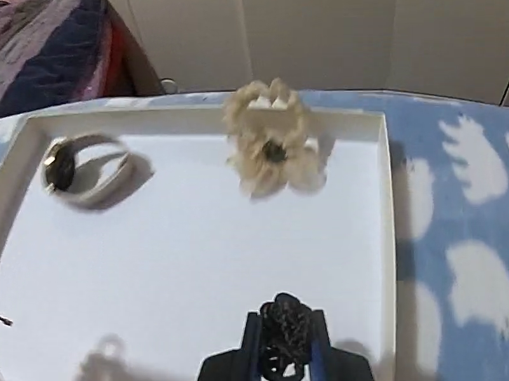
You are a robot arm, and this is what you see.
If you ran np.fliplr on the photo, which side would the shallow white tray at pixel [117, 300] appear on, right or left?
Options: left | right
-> right
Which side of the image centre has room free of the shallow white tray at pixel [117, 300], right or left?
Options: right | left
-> right
